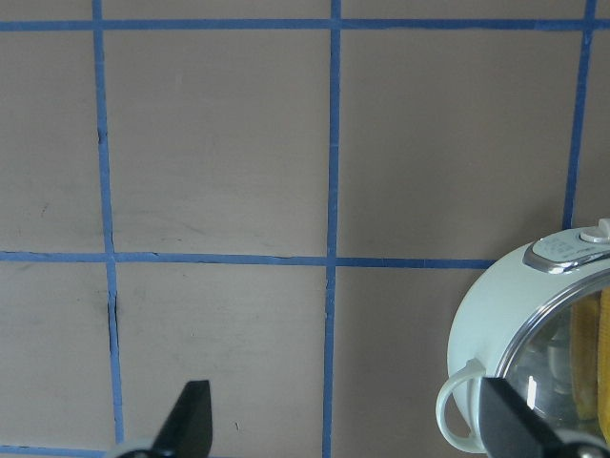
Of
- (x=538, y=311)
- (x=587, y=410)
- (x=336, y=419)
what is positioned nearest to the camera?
(x=538, y=311)

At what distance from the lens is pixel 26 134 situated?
18.28 inches

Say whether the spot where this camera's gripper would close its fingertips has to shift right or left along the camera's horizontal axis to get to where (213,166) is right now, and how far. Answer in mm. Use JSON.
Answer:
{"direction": "left", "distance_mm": 111}

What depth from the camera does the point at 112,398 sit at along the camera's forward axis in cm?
50.4

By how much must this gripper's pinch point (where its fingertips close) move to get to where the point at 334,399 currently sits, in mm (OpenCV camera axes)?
(16, 132, 330)

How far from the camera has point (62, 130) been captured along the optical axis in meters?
0.462

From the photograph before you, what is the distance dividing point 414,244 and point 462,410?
16.3cm

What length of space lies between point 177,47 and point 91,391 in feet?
1.288

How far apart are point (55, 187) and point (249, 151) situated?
21.3 centimetres

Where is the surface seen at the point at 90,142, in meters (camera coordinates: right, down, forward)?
(-0.230, -0.090, 0.462)

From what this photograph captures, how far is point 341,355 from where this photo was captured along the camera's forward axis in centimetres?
48.3

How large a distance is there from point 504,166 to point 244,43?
0.949ft

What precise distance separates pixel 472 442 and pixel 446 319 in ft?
0.452

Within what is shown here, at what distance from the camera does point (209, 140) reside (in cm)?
45.6

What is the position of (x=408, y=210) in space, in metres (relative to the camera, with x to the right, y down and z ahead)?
(0.103, -0.018, 0.456)

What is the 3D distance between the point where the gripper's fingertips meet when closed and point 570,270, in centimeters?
26.3

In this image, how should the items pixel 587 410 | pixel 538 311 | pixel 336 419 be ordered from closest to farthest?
pixel 538 311 < pixel 587 410 < pixel 336 419

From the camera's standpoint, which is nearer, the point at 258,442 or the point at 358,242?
the point at 358,242

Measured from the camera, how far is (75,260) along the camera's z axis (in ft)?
1.582

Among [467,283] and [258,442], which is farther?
[258,442]

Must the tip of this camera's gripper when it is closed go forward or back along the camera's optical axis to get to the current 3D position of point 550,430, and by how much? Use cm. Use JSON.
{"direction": "back", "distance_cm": 4.9}

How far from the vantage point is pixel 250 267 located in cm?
47.4

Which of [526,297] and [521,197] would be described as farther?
[521,197]

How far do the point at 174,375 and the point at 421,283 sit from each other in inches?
11.50

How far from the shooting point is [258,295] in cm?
47.8

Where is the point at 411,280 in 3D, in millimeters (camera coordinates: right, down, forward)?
(108, 55, 467)

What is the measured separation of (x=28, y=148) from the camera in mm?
466
